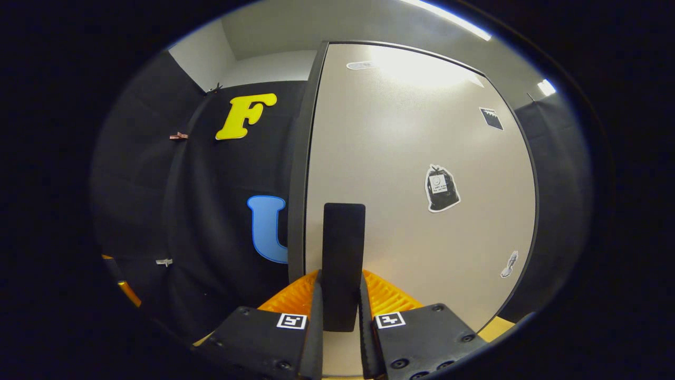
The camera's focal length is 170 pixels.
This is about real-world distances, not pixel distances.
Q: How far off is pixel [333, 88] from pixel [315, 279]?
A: approx. 23.8 centimeters
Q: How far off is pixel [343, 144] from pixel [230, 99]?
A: approx. 92.6 centimeters
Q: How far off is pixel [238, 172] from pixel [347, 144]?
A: approx. 58.1 centimeters
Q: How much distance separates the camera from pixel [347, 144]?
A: approx. 16.6 centimeters
